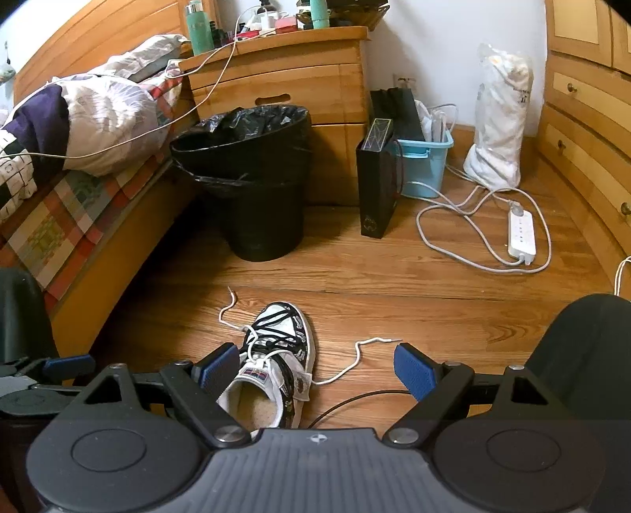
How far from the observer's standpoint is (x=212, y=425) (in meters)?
0.058

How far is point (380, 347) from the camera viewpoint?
1.616 feet

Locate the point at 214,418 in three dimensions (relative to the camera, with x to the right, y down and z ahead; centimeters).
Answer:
(-2.4, 3.3, 6.1)

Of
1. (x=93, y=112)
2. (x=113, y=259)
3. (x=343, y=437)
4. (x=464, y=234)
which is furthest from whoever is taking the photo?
(x=464, y=234)

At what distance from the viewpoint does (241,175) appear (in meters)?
0.484

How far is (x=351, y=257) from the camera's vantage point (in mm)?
664

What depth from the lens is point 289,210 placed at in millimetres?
617

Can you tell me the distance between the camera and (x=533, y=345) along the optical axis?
43.4 cm

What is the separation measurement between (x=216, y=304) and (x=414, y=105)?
784 mm

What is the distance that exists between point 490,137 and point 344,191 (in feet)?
1.657

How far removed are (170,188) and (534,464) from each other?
781 millimetres

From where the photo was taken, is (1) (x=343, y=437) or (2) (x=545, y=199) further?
(2) (x=545, y=199)

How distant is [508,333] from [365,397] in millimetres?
301

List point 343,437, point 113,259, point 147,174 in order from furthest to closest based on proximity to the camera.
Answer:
point 147,174
point 113,259
point 343,437

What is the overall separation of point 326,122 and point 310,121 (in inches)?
5.36

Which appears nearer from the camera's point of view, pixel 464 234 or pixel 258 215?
pixel 258 215

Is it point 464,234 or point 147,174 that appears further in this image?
point 464,234

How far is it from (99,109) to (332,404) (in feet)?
2.082

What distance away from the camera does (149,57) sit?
1.782 ft

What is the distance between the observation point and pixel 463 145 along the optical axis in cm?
92.9

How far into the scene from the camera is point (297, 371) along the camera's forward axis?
0.421 meters

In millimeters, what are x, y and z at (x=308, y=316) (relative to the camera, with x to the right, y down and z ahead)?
(-13, 71, 559)

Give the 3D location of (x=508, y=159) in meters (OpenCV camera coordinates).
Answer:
(0.609, -0.375, 0.720)
